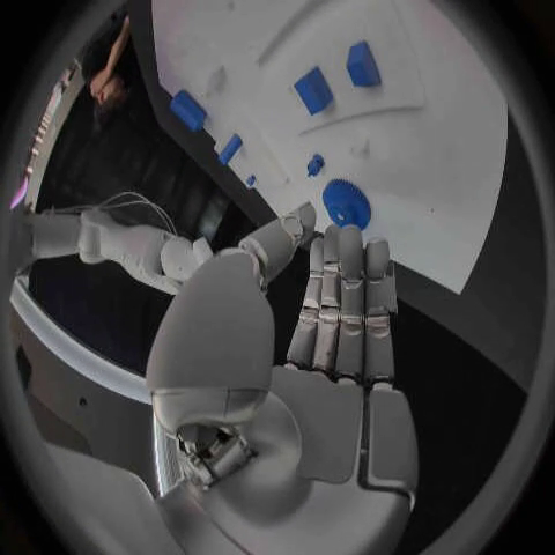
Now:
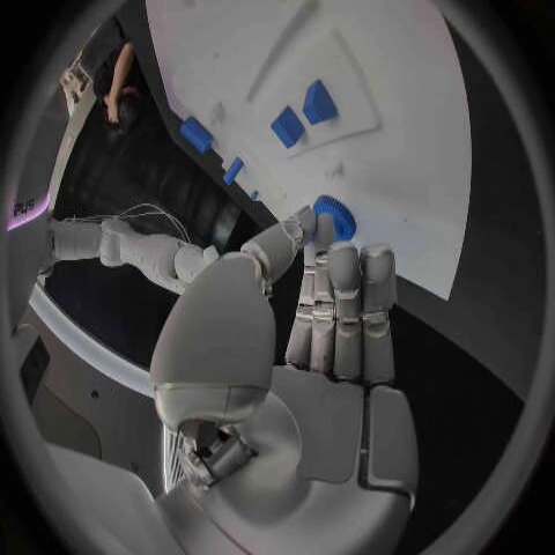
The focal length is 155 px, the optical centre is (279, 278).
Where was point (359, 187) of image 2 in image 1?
[383, 172]
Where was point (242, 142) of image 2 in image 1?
[243, 117]
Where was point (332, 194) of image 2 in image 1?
[348, 179]
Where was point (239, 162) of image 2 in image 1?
[237, 141]
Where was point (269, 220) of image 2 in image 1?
[264, 212]
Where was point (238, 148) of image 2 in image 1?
[238, 124]
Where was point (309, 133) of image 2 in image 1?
[338, 102]
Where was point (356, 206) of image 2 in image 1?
[375, 193]
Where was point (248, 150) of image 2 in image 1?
[250, 126]
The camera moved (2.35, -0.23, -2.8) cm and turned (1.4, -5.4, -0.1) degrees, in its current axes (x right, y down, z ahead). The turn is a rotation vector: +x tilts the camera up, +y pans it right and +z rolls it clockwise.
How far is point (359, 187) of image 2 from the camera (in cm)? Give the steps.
Match in image 1: (383, 172)
Lens distortion: too large to triangulate
Estimated depth: about 12.2 cm
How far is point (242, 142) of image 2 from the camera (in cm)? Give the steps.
Match in image 1: (243, 117)
Lens distortion: too large to triangulate
Estimated depth: about 18.8 cm
